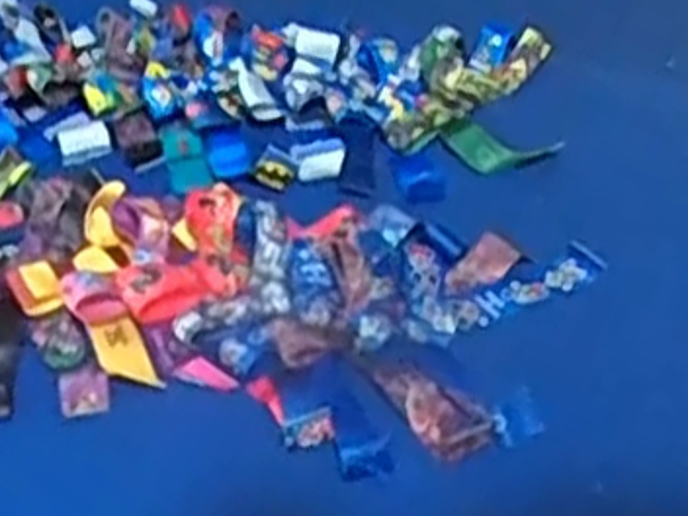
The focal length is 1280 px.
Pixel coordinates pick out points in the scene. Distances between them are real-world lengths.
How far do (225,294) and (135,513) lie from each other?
0.108 m

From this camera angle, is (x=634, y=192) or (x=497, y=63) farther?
(x=497, y=63)

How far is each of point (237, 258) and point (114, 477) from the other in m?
0.118

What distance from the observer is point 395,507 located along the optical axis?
496 millimetres

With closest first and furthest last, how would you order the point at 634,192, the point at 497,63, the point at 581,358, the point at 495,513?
the point at 495,513
the point at 581,358
the point at 634,192
the point at 497,63

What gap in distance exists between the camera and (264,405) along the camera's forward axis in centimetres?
52.6

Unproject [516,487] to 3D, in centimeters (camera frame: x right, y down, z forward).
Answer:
(6.8, 9.0, 50.4)

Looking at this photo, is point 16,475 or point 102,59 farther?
point 102,59

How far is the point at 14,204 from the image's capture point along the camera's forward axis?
61.8cm

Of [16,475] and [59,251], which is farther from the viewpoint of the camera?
[59,251]

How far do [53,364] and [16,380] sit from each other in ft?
0.062

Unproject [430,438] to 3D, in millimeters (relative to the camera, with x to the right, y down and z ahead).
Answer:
(35, 73, 519)

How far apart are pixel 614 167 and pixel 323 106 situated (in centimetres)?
15.0

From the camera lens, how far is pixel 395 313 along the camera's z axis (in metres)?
0.564

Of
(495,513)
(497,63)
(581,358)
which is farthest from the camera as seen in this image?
(497,63)

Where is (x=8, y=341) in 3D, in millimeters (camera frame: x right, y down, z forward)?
(-145, 36, 556)

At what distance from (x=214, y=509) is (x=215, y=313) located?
3.53 inches

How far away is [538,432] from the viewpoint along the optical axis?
0.517m

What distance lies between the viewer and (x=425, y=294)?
568 millimetres

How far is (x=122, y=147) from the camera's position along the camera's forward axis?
655 mm

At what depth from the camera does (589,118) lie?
2.123 ft

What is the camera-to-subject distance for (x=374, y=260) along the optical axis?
58.4cm

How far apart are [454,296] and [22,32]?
0.311 meters
